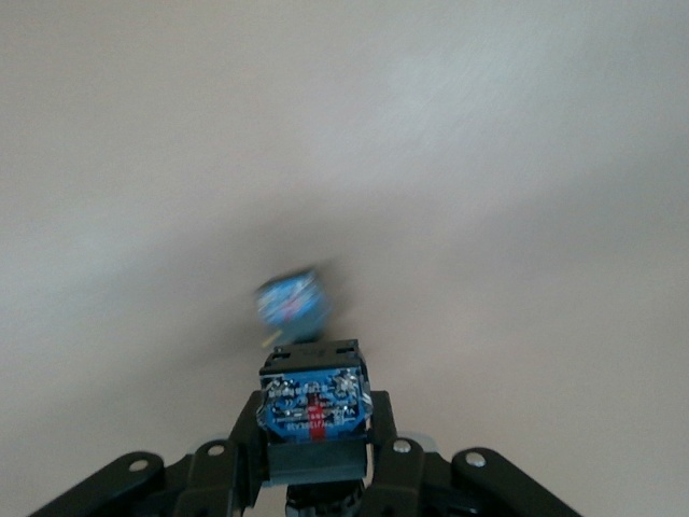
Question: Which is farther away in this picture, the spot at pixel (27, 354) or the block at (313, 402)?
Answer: spot at pixel (27, 354)

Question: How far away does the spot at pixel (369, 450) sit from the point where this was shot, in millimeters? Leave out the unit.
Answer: 149

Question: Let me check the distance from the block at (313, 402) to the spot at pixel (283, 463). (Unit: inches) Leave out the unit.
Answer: 0.9

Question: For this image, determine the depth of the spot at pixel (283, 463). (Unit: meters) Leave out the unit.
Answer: 0.133

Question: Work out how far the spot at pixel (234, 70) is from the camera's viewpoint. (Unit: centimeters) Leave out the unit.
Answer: 27.1

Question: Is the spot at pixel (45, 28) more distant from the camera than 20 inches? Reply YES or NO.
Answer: NO

